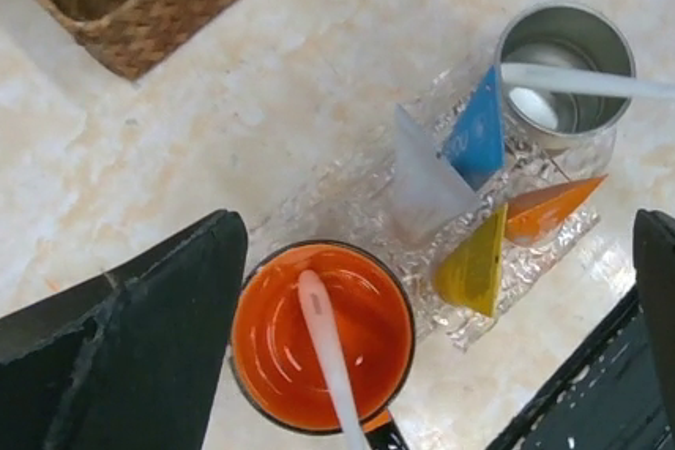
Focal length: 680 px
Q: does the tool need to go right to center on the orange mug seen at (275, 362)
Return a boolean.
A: False
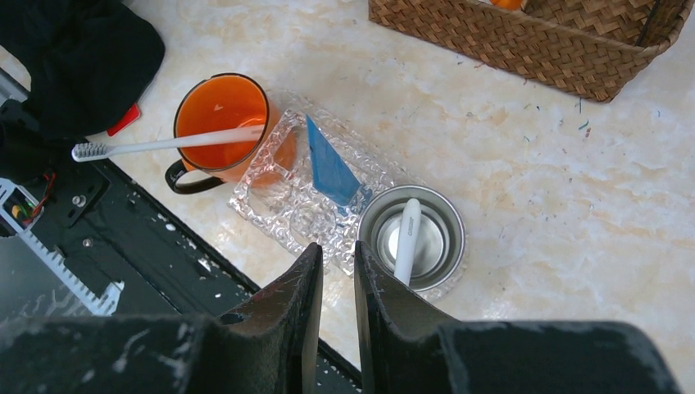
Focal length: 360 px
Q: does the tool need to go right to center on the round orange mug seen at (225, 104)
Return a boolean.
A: False
